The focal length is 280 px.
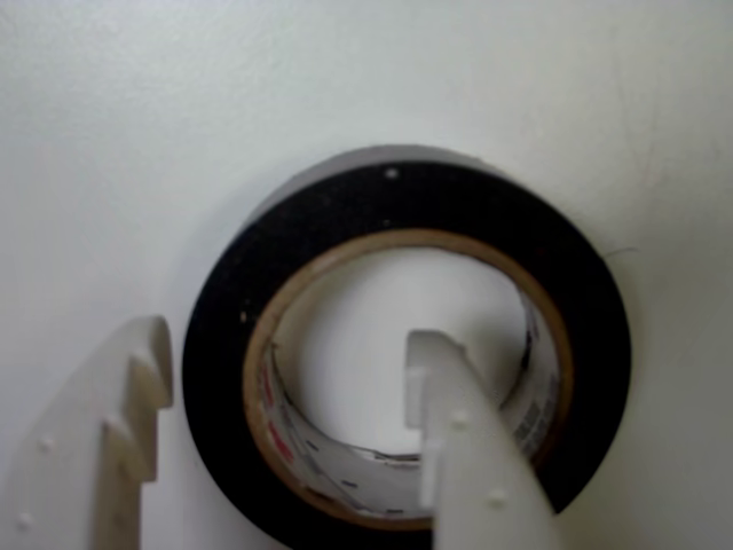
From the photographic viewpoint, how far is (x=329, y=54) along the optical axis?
92 mm

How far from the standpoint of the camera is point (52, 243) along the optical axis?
0.341ft

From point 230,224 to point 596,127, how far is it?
0.433 ft

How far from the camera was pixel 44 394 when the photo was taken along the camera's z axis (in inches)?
4.50

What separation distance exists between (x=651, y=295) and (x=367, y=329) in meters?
0.110

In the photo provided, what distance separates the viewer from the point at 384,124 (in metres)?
0.096

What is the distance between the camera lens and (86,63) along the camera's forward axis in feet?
0.303

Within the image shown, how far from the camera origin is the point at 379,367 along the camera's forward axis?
0.115 m

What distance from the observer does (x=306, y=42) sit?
91mm

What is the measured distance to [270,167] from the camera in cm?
9.9

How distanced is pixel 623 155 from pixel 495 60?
0.056 metres

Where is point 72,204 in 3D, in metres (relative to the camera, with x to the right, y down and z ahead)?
(-0.104, -0.026, 0.101)

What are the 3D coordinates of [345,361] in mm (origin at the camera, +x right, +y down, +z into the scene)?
(-5, 35, 114)

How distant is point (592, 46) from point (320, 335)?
0.451 ft

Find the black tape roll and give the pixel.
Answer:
(573, 287)
